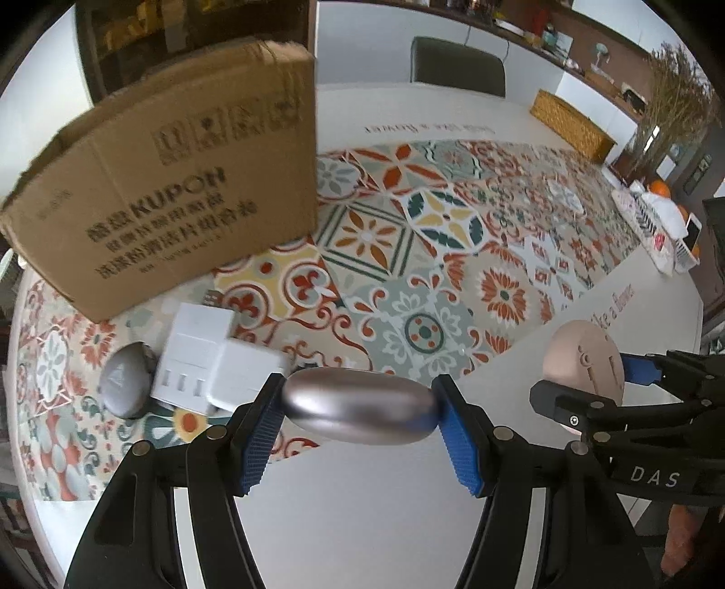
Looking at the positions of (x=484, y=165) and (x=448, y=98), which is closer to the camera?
(x=484, y=165)

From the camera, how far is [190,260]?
18.4cm

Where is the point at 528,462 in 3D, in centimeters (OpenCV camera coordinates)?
(4.5, 4.2, 5.6)

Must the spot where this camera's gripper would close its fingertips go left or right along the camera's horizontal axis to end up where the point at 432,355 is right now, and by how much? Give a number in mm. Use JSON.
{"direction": "right", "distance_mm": 53}

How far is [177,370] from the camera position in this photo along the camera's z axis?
6.09 inches

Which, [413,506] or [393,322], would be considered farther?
[393,322]

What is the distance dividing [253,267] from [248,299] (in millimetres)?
30

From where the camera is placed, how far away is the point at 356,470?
15.5cm

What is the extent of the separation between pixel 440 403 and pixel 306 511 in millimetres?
119

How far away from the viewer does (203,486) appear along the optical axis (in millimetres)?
49

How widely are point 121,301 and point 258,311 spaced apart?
12.4 cm

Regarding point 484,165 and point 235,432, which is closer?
point 235,432

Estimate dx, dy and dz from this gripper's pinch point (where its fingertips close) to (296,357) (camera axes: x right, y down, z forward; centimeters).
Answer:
(-4.3, -0.1, 5.6)

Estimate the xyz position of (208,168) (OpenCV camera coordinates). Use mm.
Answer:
(-89, -82, 132)

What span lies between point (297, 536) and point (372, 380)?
0.427 feet

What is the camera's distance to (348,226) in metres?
0.246

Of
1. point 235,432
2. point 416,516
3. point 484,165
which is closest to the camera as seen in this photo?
point 235,432

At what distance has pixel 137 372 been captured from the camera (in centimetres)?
14.1

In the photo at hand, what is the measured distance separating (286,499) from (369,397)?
113 mm

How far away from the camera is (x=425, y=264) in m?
0.233

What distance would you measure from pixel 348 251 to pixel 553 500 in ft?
0.717

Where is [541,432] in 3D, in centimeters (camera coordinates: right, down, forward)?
(14.6, 10.0, 17.2)

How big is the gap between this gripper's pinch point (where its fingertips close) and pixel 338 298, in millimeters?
92

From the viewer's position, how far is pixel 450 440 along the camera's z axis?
8.7cm

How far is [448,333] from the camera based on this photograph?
0.205 m

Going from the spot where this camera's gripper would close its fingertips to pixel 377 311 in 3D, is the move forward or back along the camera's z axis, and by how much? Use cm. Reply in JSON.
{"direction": "forward", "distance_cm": 7.7}

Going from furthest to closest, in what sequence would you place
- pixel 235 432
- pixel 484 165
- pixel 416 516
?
1. pixel 484 165
2. pixel 416 516
3. pixel 235 432
